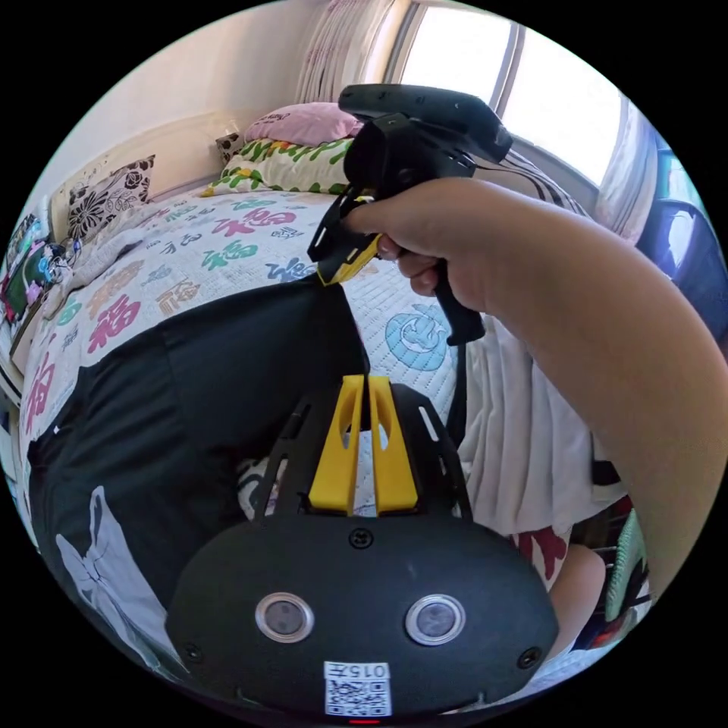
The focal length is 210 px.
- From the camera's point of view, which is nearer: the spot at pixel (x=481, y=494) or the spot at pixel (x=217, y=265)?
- Going with the spot at pixel (x=481, y=494).
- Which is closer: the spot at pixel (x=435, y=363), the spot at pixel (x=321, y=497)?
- The spot at pixel (x=321, y=497).
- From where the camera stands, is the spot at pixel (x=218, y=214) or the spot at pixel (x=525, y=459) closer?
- I'd say the spot at pixel (x=525, y=459).
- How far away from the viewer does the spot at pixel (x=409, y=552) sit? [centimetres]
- It's 4 cm away.
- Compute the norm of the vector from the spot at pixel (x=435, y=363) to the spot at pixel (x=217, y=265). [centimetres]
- Looks like 39 cm.
